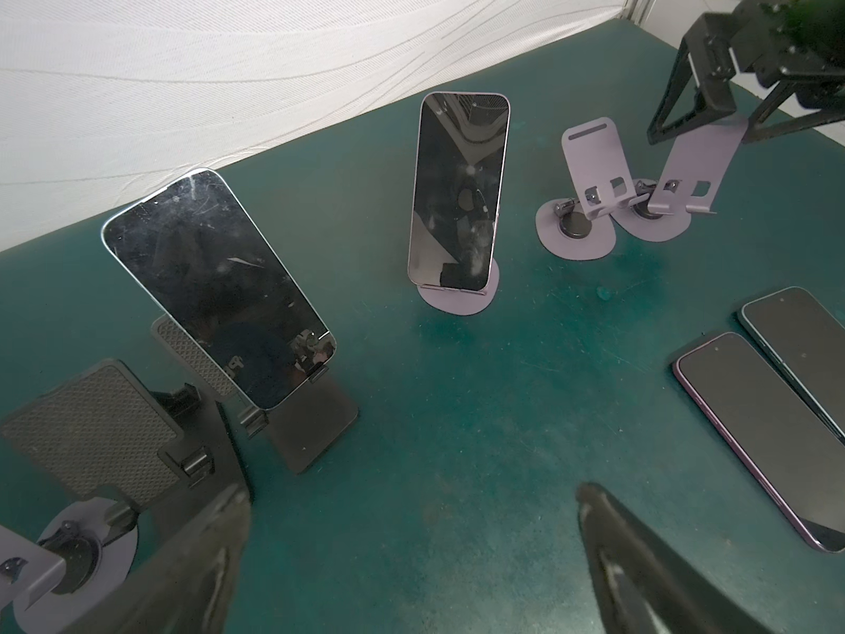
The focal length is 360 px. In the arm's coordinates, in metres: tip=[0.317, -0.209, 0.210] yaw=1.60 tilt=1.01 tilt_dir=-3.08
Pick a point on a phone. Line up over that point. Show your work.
Phone: at (831, 498)
Where the gripper would land: (423, 526)
Gap right in the image ≈ 0.296 m
Gap up in the image ≈ 0.011 m
Image right, in the arm's axes = (cos(yaw), sin(yaw)) = (cos(1.60), sin(1.60)) = (-0.029, 1.000)
Image up, in the arm's axes = (-sin(yaw), cos(yaw)) = (-1.000, -0.029)
Move = gap right * image right + gap up * image up = 0.296 * (-0.029, 1.000) + 0.011 * (-1.000, -0.029) = (-0.020, 0.296) m
Goal = tip + move = (0.317, -0.209) + (-0.020, 0.296) = (0.297, 0.087) m
Length of the move = sqrt((-0.020)^2 + 0.296^2) = 0.297 m
Lined up before the move (within 0.02 m)? 0.297 >= 0.02, so no
